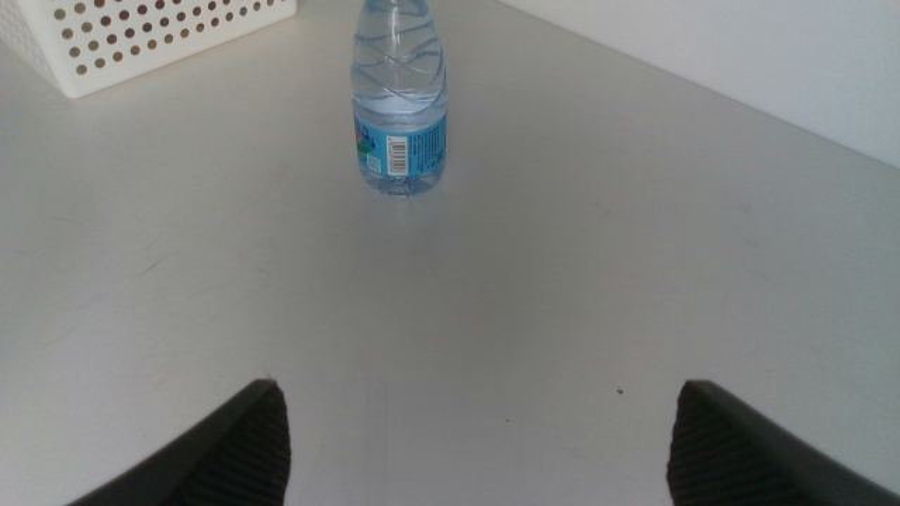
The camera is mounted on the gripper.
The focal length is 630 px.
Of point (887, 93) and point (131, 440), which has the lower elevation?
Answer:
Point (131, 440).
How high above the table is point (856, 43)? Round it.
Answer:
8 cm.
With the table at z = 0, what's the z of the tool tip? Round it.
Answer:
20 cm.
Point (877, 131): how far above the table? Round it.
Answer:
2 cm.
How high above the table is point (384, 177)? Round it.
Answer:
2 cm.
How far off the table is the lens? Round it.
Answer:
31 cm.
